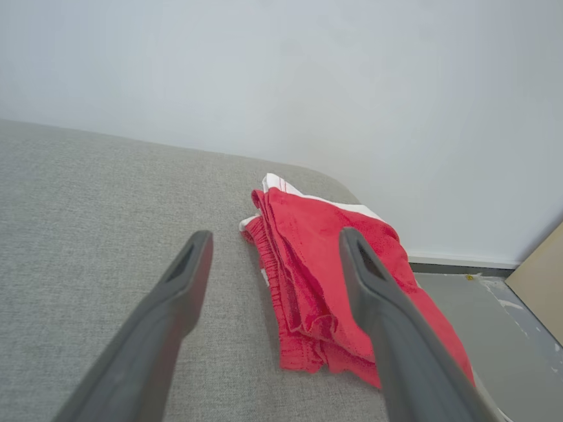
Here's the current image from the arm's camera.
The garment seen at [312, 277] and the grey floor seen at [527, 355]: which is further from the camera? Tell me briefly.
The grey floor is the farther one.
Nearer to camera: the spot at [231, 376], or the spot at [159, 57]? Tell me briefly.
The closer one is the spot at [231, 376].
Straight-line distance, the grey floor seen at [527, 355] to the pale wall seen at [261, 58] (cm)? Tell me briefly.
Around 88.1 cm, point to point.
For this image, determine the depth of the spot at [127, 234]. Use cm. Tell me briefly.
That's 23.3 cm.
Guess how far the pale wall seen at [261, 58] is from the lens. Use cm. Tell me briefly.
The camera is 49.2 cm from the pale wall seen at [261, 58].
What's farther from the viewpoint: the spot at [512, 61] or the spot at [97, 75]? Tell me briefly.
My answer is the spot at [512, 61].
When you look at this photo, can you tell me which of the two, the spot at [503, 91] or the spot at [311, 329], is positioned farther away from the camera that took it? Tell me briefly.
It would be the spot at [503, 91].
